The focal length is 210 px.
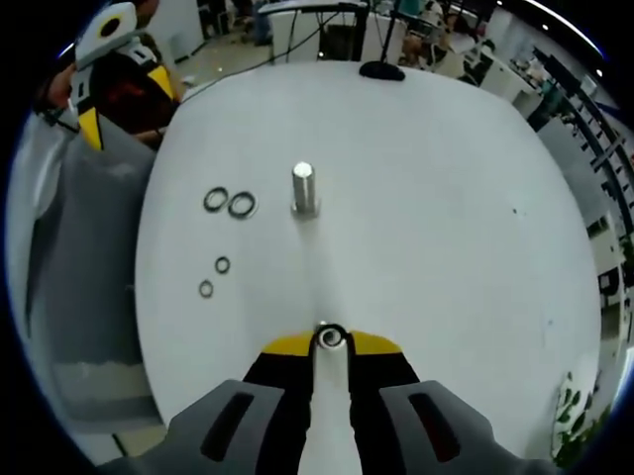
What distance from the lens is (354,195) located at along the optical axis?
239 mm

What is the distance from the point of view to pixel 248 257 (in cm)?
20.8

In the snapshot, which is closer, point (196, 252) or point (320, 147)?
point (196, 252)

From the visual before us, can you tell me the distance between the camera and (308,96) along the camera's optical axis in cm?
31.5

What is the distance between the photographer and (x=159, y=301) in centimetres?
18.3

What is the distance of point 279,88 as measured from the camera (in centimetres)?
32.6

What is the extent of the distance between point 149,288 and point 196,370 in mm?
115

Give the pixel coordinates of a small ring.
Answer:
[331,337]

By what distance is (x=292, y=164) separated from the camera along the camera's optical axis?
252 millimetres

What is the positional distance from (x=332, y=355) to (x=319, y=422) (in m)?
0.077

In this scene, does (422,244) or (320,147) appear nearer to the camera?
(422,244)

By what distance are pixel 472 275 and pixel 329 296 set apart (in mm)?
178

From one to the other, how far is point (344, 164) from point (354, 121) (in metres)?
0.101

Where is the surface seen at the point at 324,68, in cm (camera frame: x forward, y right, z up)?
(36.8, 0.1, 40.3)

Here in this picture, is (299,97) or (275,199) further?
(299,97)

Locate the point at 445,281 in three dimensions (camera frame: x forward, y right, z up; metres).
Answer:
(0.207, 0.137, -0.046)

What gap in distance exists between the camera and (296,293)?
0.648ft

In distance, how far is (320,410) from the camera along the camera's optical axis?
156mm
